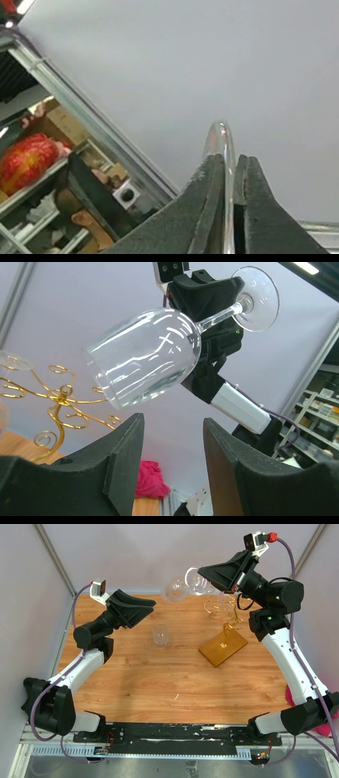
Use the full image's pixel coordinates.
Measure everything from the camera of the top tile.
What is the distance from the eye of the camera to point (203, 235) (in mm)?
90

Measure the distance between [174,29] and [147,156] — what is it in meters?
0.243

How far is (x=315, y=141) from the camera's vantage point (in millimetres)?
826

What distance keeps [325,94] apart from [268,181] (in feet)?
0.608

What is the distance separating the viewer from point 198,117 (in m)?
0.894

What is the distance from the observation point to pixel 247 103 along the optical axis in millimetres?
848

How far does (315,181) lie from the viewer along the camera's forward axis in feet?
2.799

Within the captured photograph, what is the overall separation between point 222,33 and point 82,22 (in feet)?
0.813

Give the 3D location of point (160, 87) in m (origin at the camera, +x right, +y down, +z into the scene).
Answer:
(-0.011, -0.068, 0.902)

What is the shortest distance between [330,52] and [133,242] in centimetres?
73.1

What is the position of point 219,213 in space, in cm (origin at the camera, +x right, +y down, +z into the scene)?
(1.0, 1.7, 10.4)

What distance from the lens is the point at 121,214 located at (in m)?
0.885

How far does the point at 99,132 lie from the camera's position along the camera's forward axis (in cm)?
96.2

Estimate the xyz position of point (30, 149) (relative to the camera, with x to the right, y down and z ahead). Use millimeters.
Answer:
(-1128, 182, 4663)

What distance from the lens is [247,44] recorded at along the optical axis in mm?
811

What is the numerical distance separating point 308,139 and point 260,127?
8.1 centimetres

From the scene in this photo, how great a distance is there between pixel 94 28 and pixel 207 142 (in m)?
0.270

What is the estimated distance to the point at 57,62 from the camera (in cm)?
96.8
